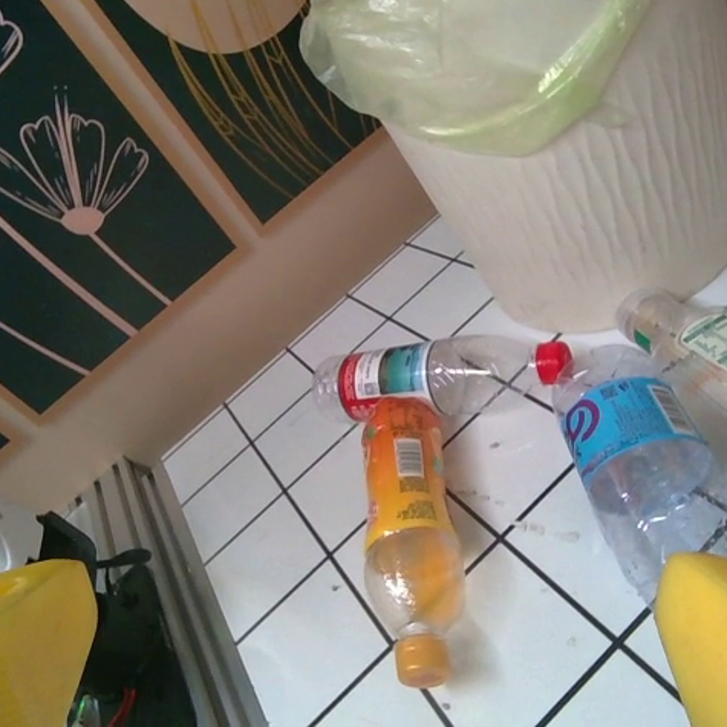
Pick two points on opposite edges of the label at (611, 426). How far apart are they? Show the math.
Real span ≈ 6.5 cm
Edges: (566, 442), (679, 403)
Apparent span = √((679 - 566)² + (442 - 403)²) = 120 px
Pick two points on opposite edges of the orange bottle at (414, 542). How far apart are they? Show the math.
Real span ≈ 5.8 cm
Edges: (367, 544), (458, 542)
Apparent span = √((458 - 367)² + (544 - 542)²) = 91 px
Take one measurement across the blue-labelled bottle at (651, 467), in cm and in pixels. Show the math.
Real span ≈ 6.7 cm
Edges: (589, 499), (704, 442)
Apparent span = √((704 - 589)² + (499 - 442)²) = 128 px
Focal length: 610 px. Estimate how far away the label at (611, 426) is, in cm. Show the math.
Distance = focal length · real span / apparent span = 610 · 6.5 / 120 = 33.0 cm
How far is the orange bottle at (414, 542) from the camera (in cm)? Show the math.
Distance = focal length · real span / apparent span = 610 · 5.8 / 91 = 38.9 cm
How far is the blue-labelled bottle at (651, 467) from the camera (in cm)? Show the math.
Distance = focal length · real span / apparent span = 610 · 6.7 / 128 = 31.9 cm
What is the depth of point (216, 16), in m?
0.660
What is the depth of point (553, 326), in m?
0.508
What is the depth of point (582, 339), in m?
0.495
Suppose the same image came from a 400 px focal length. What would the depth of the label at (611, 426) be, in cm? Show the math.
Distance = focal length · real span / apparent span = 400 · 6.5 / 120 = 21.7 cm
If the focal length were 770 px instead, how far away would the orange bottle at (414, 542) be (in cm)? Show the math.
Distance = focal length · real span / apparent span = 770 · 5.8 / 91 = 49.1 cm
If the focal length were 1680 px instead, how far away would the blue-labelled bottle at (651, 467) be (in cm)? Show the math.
Distance = focal length · real span / apparent span = 1680 · 6.7 / 128 = 87.9 cm
